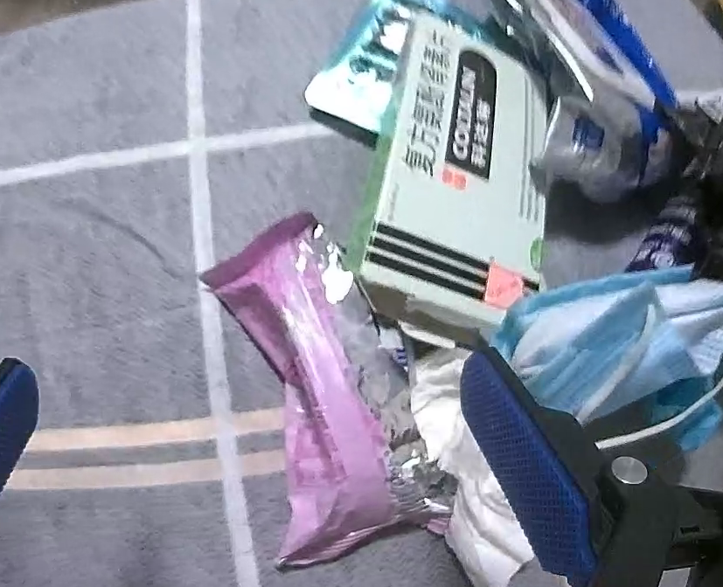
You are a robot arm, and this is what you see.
In camera coordinates, point <205, 502> has a depth of 17 centimeters.
The z-distance from the camera to point <350, 285> is 18 centimeters.
Relative to the camera, point <397, 211> sits at a depth of 18 centimeters.
